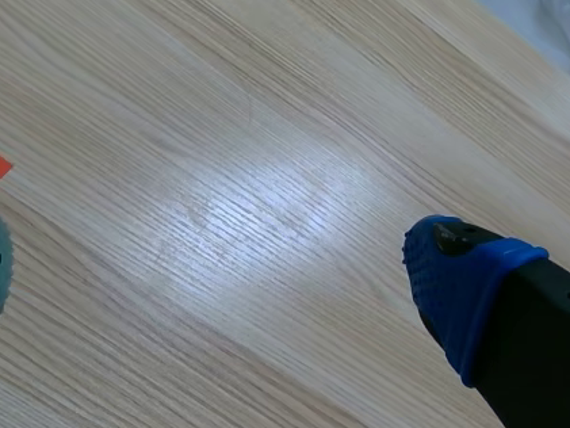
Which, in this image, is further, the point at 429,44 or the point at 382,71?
the point at 429,44

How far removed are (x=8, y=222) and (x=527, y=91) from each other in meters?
0.455

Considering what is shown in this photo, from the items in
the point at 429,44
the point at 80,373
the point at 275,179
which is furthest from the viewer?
the point at 429,44

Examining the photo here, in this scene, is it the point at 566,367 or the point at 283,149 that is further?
the point at 283,149

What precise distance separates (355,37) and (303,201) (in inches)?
6.24

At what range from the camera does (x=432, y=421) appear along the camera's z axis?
35.4cm

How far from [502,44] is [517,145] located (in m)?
0.108

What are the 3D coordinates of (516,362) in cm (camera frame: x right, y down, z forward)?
(3.7, 2.4, 8.6)

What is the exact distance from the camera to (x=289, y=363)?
12.80 inches

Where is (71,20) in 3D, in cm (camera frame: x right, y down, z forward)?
(-13.9, -12.5, 33.6)

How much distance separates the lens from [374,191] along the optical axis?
0.395 metres

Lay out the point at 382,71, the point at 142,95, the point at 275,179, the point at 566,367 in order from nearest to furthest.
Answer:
the point at 566,367 → the point at 142,95 → the point at 275,179 → the point at 382,71

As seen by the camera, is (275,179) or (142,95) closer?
(142,95)

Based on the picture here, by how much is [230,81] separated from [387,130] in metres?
0.130

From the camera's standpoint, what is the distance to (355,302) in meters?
0.358

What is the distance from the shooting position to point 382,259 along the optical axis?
0.379 metres

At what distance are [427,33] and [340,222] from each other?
8.37 inches

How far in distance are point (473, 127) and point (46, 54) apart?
13.34 inches

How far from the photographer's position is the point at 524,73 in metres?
0.512

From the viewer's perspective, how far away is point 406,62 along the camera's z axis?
45.2 cm

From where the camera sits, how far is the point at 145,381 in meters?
0.287

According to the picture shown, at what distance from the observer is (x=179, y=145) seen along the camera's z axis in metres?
0.341

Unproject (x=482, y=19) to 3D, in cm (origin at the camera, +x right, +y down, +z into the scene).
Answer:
(18.8, -18.5, 51.3)
